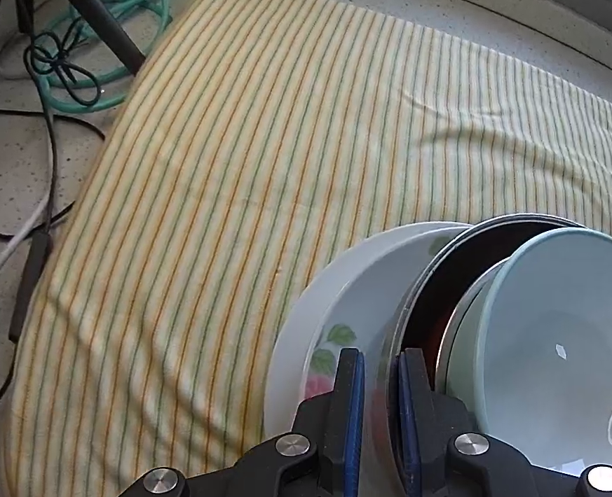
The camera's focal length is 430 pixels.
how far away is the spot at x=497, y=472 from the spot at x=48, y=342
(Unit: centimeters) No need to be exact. 22 cm
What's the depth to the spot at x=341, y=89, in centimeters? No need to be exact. 29 cm
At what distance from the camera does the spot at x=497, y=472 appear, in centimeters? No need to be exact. 6 cm
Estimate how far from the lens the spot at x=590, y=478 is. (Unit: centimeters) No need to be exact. 6 cm
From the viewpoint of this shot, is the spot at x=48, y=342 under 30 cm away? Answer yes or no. yes
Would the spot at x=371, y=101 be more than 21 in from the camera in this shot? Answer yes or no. no
